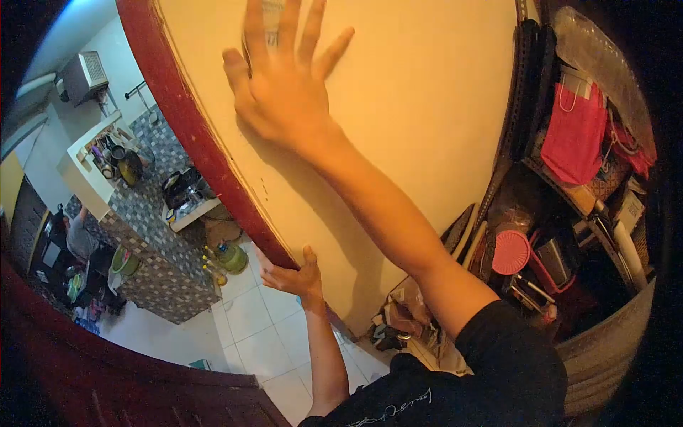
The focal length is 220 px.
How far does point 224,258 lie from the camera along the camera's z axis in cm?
184.1

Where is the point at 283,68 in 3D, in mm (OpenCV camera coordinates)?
(-44, -142, 172)

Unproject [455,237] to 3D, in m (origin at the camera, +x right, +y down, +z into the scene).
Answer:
(0.454, 0.078, 0.693)

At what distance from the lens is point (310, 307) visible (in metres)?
0.425

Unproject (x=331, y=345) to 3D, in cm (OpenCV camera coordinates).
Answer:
(0.6, 27.3, 40.3)

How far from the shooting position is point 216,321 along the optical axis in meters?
1.613

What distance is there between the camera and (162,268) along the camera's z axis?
4.060ft

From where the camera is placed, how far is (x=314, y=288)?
421 millimetres

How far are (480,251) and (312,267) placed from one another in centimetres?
67.9

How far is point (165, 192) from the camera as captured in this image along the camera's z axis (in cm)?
156.0

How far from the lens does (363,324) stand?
48.73 inches

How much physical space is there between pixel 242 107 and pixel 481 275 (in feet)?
2.713

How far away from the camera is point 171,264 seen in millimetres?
1312

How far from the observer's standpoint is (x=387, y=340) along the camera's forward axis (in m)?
1.093

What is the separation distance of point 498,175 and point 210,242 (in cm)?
217.4

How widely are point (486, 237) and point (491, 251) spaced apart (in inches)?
2.82
